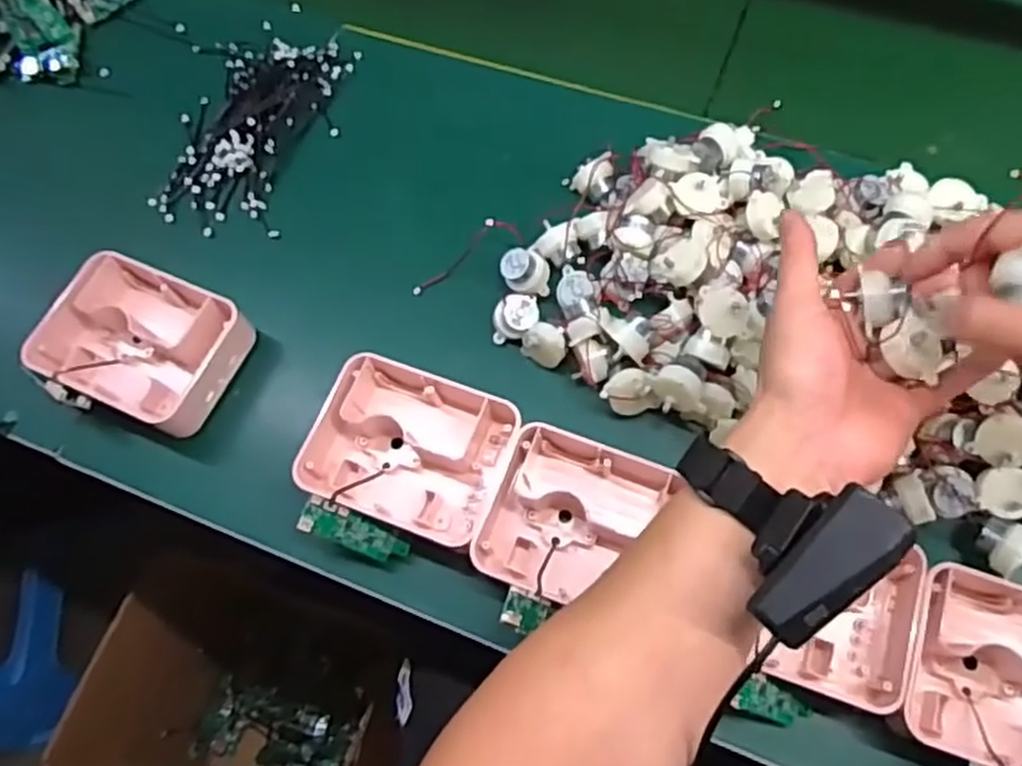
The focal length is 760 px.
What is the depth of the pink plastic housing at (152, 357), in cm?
55.1
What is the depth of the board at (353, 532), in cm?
48.6
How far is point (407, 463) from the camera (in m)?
0.488
